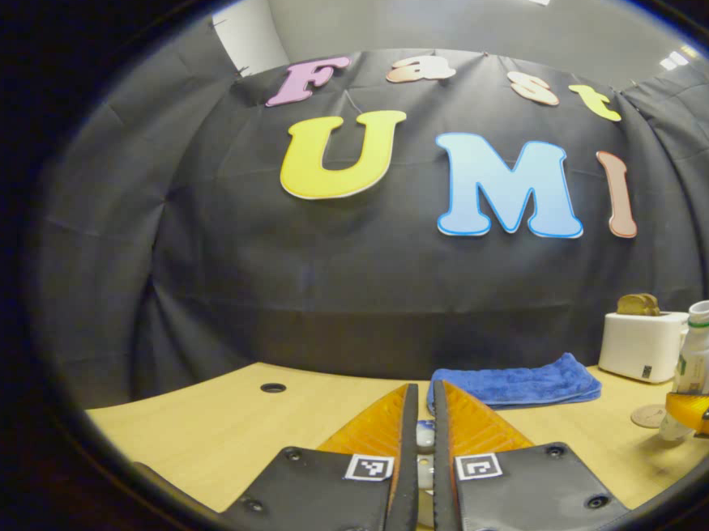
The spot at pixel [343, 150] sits 644 mm from the camera.
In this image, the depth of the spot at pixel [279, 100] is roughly 748 mm.
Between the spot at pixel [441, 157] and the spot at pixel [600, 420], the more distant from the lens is the spot at pixel [441, 157].
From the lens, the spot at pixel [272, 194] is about 655 mm away.
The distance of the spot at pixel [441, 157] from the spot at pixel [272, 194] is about 454 mm.
